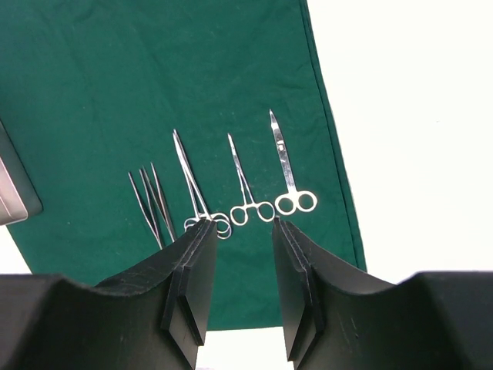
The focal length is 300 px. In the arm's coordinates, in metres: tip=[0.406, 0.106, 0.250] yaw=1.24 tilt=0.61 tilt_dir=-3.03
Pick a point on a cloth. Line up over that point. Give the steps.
Cloth: pixel (102, 76)
Where the gripper would land: (297, 139)
Gap right in the image ≈ -0.271 m
Gap up in the image ≈ 0.072 m
Image right, in the arm's axes = (cos(yaw), sin(yaw)) = (cos(1.24), sin(1.24)) = (0.325, 0.946)
Image up, in the arm's axes = (-sin(yaw), cos(yaw)) = (-0.946, 0.325)
Move = gap right · image right + gap up · image up = -0.271 · (0.325, 0.946) + 0.072 · (-0.946, 0.325) = (-0.156, -0.233) m
Target = tip + move = (0.406, 0.106) + (-0.156, -0.233) = (0.250, -0.127) m
Distance to move = √((-0.156)² + (-0.233)²) = 0.280 m
Lined up already (within 0.02 m)? 0.280 ≥ 0.02, so no
